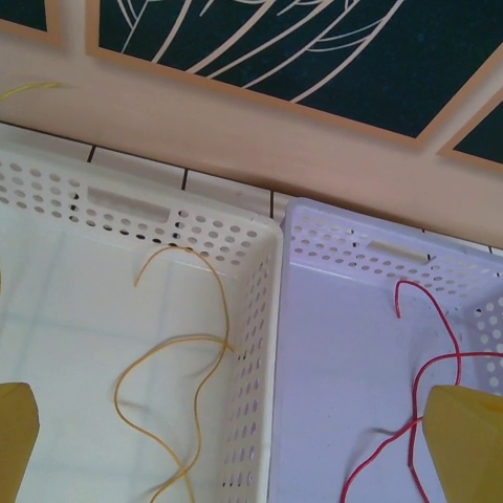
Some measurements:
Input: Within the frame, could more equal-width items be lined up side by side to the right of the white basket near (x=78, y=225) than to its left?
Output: Yes.
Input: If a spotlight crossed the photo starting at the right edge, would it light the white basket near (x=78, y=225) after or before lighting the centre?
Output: After.
